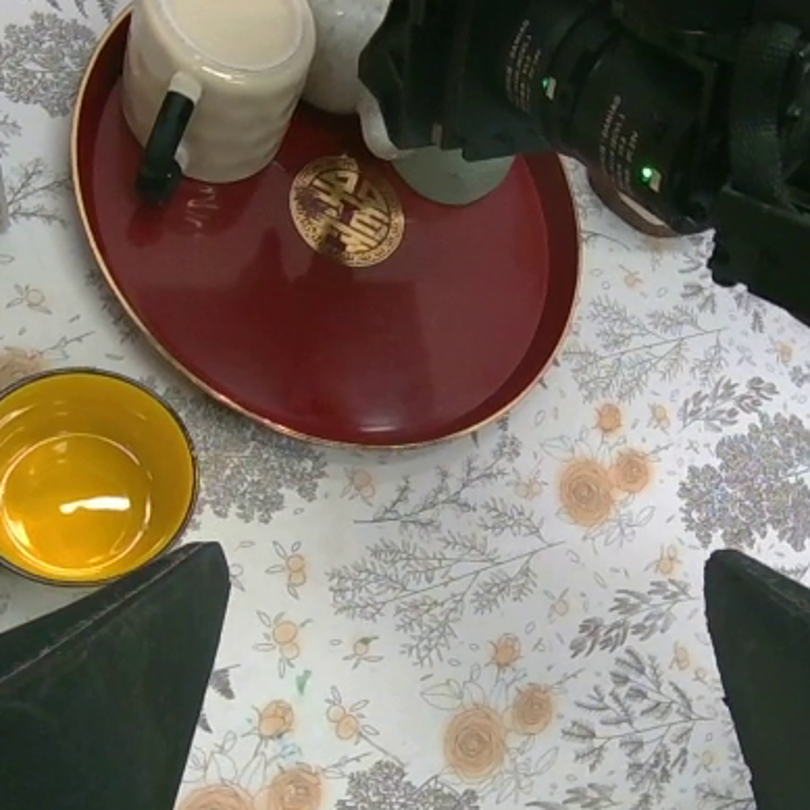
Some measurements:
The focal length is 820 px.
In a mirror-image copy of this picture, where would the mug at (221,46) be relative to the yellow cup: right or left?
left
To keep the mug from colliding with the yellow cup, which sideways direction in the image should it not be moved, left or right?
left
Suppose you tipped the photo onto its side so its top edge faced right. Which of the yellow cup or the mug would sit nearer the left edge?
the yellow cup
